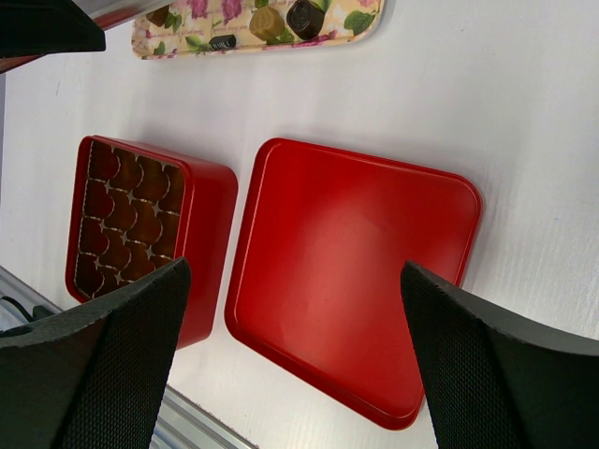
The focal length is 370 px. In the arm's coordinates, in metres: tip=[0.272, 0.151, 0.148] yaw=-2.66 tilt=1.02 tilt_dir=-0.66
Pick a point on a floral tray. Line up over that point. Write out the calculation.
Floral tray: pixel (194, 21)
Spot straight below the gripper: (401, 251)
Offset right in the image ~ -0.207 m
Offset up in the image ~ 0.223 m
Image right, in the arm's axes = (cos(yaw), sin(yaw)) = (cos(-2.66), sin(-2.66)) = (-0.886, -0.463)
Image up, in the arm's axes = (-sin(yaw), cos(yaw)) = (0.463, -0.886)
Move = offset right * image right + offset up * image up = -0.207 * (-0.886, -0.463) + 0.223 * (0.463, -0.886) = (0.287, -0.102) m
Goal = tip + move = (0.272, 0.151) + (0.287, -0.102) = (0.559, 0.049) m
Length of the move = sqrt(0.287**2 + (-0.102)**2) = 0.305 m
Already lined up (within 0.02 m)? 0.305 >= 0.02, so no
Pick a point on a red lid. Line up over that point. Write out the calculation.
Red lid: pixel (335, 219)
Spot straight below the gripper: (401, 251)
Offset right in the image ~ -0.052 m
Offset up in the image ~ 0.023 m
Image right, in the arm's axes = (cos(yaw), sin(yaw)) = (cos(-2.66), sin(-2.66)) = (-0.886, -0.463)
Image up, in the arm's axes = (-sin(yaw), cos(yaw)) = (0.463, -0.886)
Move = offset right * image right + offset up * image up = -0.052 * (-0.886, -0.463) + 0.023 * (0.463, -0.886) = (0.057, 0.004) m
Goal = tip + move = (0.272, 0.151) + (0.057, 0.004) = (0.329, 0.155) m
Length of the move = sqrt(0.057**2 + 0.004**2) = 0.057 m
Already lined up (within 0.02 m)? 0.057 >= 0.02, so no
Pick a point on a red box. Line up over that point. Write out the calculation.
Red box: pixel (153, 205)
Spot straight below the gripper: (401, 251)
Offset right in the image ~ -0.223 m
Offset up in the image ~ 0.036 m
Image right, in the arm's axes = (cos(yaw), sin(yaw)) = (cos(-2.66), sin(-2.66)) = (-0.886, -0.463)
Image up, in the arm's axes = (-sin(yaw), cos(yaw)) = (0.463, -0.886)
Move = offset right * image right + offset up * image up = -0.223 * (-0.886, -0.463) + 0.036 * (0.463, -0.886) = (0.214, 0.071) m
Goal = tip + move = (0.272, 0.151) + (0.214, 0.071) = (0.486, 0.222) m
Length of the move = sqrt(0.214**2 + 0.071**2) = 0.225 m
Already lined up (within 0.02 m)? 0.225 >= 0.02, so no
